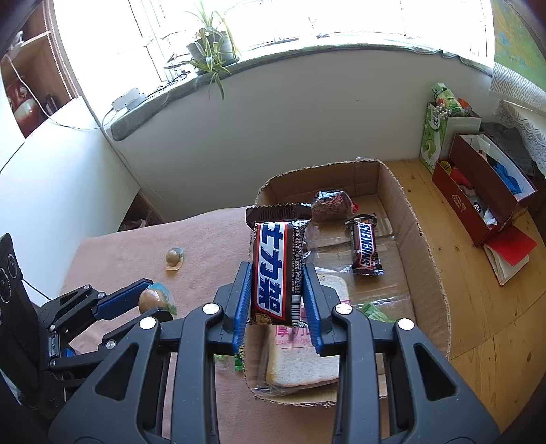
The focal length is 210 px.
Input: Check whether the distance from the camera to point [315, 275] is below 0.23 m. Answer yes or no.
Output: yes
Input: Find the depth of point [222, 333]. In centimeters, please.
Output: 6.8 cm
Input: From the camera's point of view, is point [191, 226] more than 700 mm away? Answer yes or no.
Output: no
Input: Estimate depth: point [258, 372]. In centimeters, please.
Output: 14.3 cm
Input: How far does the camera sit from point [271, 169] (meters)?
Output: 0.742 m
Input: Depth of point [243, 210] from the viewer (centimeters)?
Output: 35.2 cm
